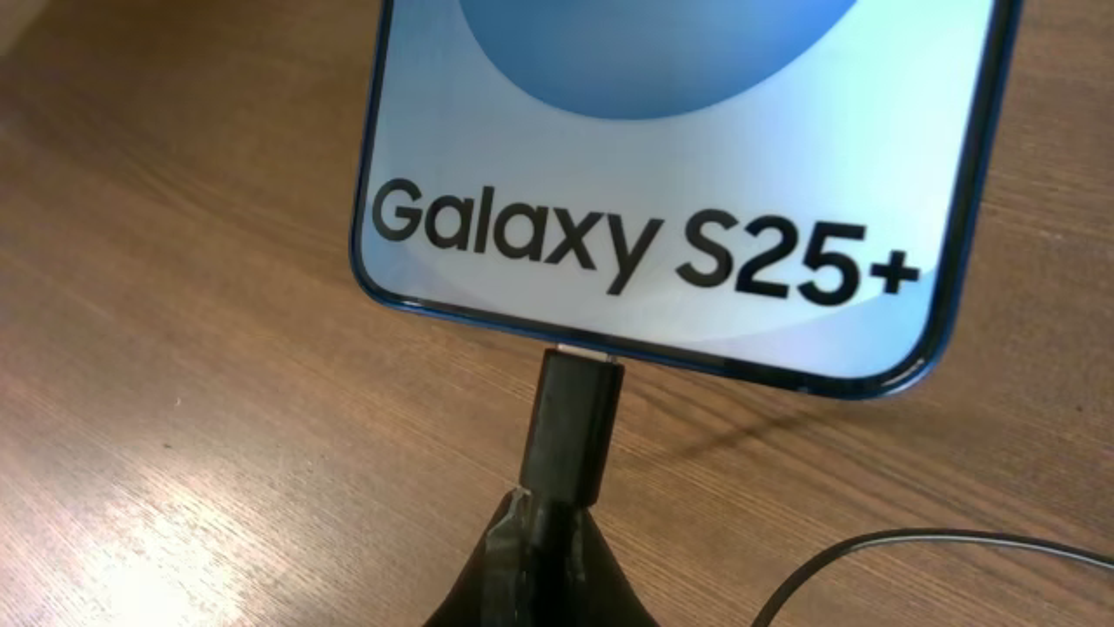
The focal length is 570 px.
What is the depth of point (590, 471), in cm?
8.2
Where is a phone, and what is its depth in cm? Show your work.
Location: (662, 157)
Opposite edges: (366, 121), (978, 206)
Size in the image = sqrt((978 - 366)^2 + (206 - 121)^2) = 618 px
Actual size ≈ 7.6 cm
Depth = focal length * actual size / size in the image = 570 * 7.6 / 618 = 7.0 cm
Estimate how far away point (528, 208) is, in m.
0.073
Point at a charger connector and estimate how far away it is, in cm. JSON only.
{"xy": [575, 418], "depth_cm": 8.2}
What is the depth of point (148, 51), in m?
0.553
